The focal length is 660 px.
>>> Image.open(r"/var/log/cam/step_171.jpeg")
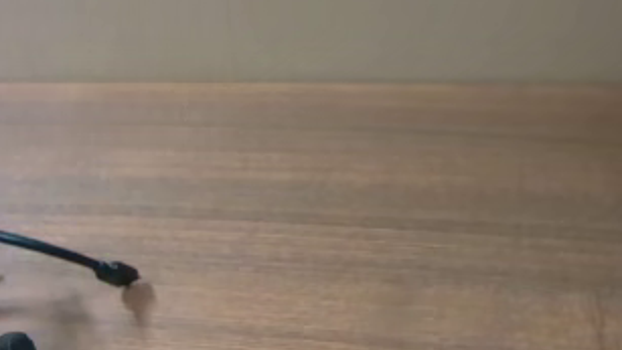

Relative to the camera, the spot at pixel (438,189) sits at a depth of 45.4 cm.
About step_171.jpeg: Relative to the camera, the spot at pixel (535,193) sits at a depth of 44.0 cm.
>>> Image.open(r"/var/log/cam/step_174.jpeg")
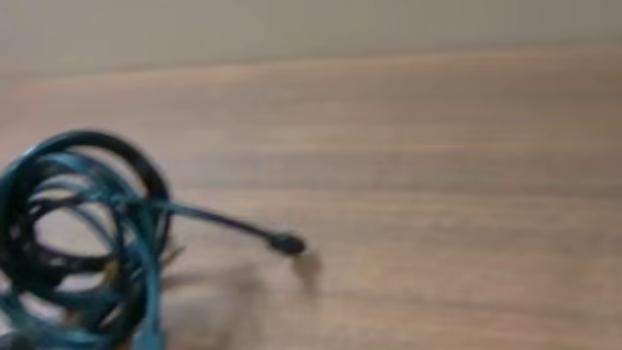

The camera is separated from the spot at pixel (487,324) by 32.4 cm.
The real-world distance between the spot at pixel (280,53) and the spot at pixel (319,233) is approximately 31.4 cm.
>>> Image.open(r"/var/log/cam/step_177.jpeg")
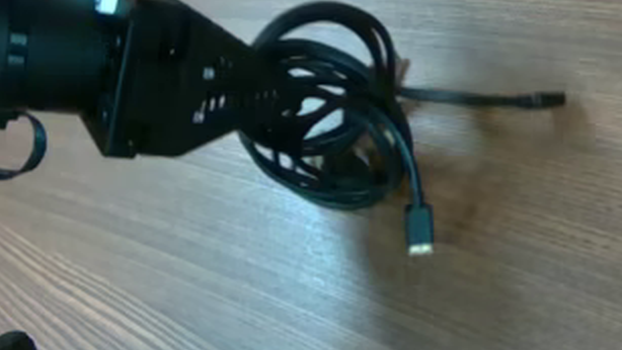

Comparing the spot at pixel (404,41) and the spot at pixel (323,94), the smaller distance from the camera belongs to the spot at pixel (323,94).
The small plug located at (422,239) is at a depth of 35.0 cm.
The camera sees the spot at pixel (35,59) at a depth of 26.0 cm.
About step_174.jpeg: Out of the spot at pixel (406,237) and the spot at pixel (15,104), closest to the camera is the spot at pixel (406,237).
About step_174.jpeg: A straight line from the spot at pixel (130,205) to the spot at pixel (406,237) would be 15.9 cm long.
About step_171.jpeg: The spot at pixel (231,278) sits 39.6 cm from the camera.
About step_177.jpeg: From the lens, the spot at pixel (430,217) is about 35.2 cm away.
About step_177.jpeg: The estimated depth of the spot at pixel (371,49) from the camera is 36.5 cm.
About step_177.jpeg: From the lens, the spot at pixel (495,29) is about 38.4 cm away.
